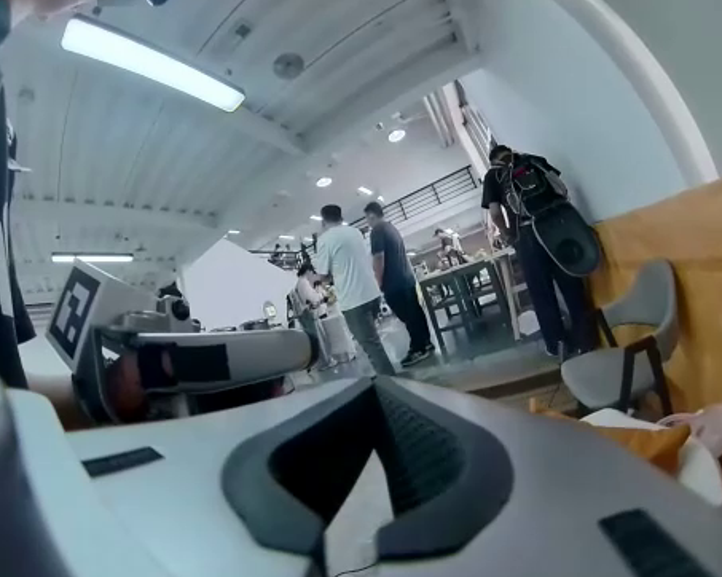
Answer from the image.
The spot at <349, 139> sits 215 centimeters from the camera.
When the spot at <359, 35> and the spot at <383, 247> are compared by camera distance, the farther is the spot at <383, 247>.
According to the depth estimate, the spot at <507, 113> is 161 centimeters from the camera.
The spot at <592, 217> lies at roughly 105 centimeters from the camera.
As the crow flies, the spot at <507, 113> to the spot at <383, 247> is 175 centimeters.
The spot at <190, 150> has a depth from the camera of 183 centimeters.
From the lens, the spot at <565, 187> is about 113 centimeters away.
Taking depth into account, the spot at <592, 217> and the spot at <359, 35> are 206 centimeters apart.
